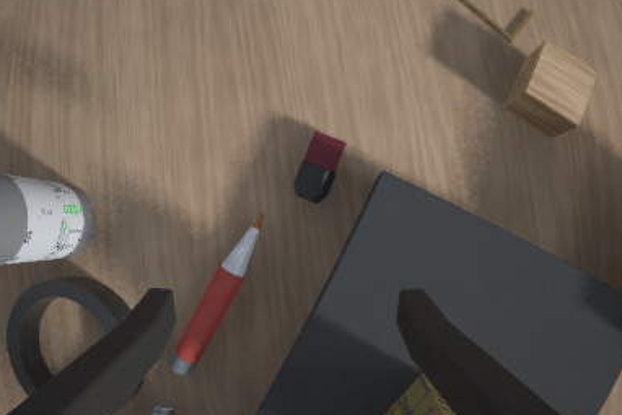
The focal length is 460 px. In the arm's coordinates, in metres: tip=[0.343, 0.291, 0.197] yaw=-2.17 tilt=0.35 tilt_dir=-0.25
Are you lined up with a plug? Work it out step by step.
Plug: at (318, 168)
Going straight down, the gripper lands at: (313, 267)
Offset right in the picture ≈ 0.003 m
Offset up in the picture ≈ 0.056 m
Picture right, in the arm's axes = (cos(yaw), sin(yaw)) = (cos(-2.17), sin(-2.17)) = (-0.564, -0.826)
Picture up, in the arm's axes = (-sin(yaw), cos(yaw)) = (0.826, -0.564)
Move = offset right · picture right + offset up · picture up = 0.003 · (-0.564, -0.826) + 0.056 · (0.826, -0.564) = (0.045, -0.034) m
Goal = tip + move = (0.343, 0.291) + (0.045, -0.034) = (0.388, 0.257) m
Distance to move = √(0.045² + (-0.034)²) = 0.056 m
Lined up (within 0.02 m)? 0.056 ≥ 0.02, so no
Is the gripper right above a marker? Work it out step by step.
Marker: at (214, 305)
Going straight down, the gripper lands at: (313, 267)
Offset right in the picture ≈ -0.054 m
Offset up in the picture ≈ -0.020 m
Picture right, in the arm's axes = (cos(yaw), sin(yaw)) = (cos(-2.17), sin(-2.17)) = (-0.564, -0.826)
Picture up, in the arm's axes = (-sin(yaw), cos(yaw)) = (0.826, -0.564)
Move = offset right · picture right + offset up · picture up = -0.054 · (-0.564, -0.826) + (-0.020) · (0.826, -0.564) = (0.014, 0.056) m
Goal = tip + move = (0.343, 0.291) + (0.014, 0.056) = (0.357, 0.347) m
Distance to move = √(0.014² + 0.056²) = 0.058 m
Lined up (within 0.02 m)? 0.058 ≥ 0.02, so no
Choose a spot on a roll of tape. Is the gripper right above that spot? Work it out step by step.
Roll of tape: at (33, 314)
Going straight down, the gripper lands at: (313, 267)
Offset right in the picture ≈ -0.184 m
Offset up in the picture ≈ -0.039 m
Picture right, in the arm's axes = (cos(yaw), sin(yaw)) = (cos(-2.17), sin(-2.17)) = (-0.564, -0.826)
Picture up, in the arm's axes = (-sin(yaw), cos(yaw)) = (0.826, -0.564)
Move = offset right · picture right + offset up · picture up = -0.184 · (-0.564, -0.826) + (-0.039) · (0.826, -0.564) = (0.072, 0.174) m
Goal = tip + move = (0.343, 0.291) + (0.072, 0.174) = (0.415, 0.465) m
Distance to move = √(0.072² + 0.174²) = 0.188 m
Lined up (within 0.02 m)? 0.188 ≥ 0.02, so no
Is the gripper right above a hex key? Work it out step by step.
Hex key: at (474, 8)
Going straight down, the gripper lands at: (313, 267)
Offset right in the picture ≈ 0.105 m
Offset up in the picture ≈ 0.157 m
Picture right, in the arm's axes = (cos(yaw), sin(yaw)) = (cos(-2.17), sin(-2.17)) = (-0.564, -0.826)
Picture up, in the arm's axes = (-sin(yaw), cos(yaw)) = (0.826, -0.564)
Move = offset right · picture right + offset up · picture up = 0.105 · (-0.564, -0.826) + 0.157 · (0.826, -0.564) = (0.070, -0.175) m
Goal = tip + move = (0.343, 0.291) + (0.070, -0.175) = (0.413, 0.116) m
Distance to move = √(0.070² + (-0.175)²) = 0.188 m
Lined up (within 0.02 m)? 0.188 ≥ 0.02, so no
